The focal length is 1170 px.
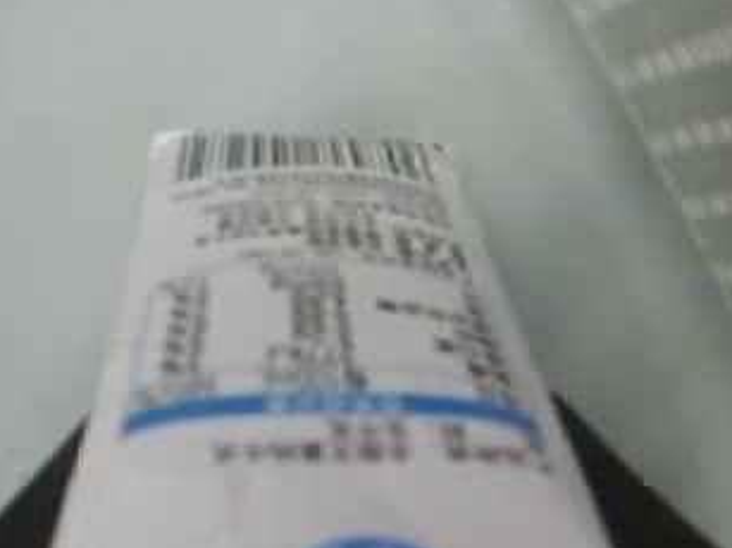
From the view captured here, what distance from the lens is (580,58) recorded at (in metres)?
0.166

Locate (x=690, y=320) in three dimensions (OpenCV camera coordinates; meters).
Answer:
(0.048, 0.007, 0.173)

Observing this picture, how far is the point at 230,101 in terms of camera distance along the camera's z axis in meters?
0.165

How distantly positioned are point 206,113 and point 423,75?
0.102 feet

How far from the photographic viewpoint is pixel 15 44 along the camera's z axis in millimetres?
164

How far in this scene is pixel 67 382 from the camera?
0.561ft

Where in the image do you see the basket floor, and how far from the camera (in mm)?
(56, 36), 164 mm

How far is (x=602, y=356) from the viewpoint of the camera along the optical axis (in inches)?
6.85

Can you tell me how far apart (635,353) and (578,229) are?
2.1cm

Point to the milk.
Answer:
(327, 513)

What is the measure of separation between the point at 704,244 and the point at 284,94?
2.53 inches

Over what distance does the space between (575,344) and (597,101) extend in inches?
1.40

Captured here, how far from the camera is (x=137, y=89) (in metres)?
0.165

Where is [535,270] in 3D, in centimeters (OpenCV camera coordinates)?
(2.5, -0.1, 17.1)

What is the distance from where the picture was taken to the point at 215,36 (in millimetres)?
164

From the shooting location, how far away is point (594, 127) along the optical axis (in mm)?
168
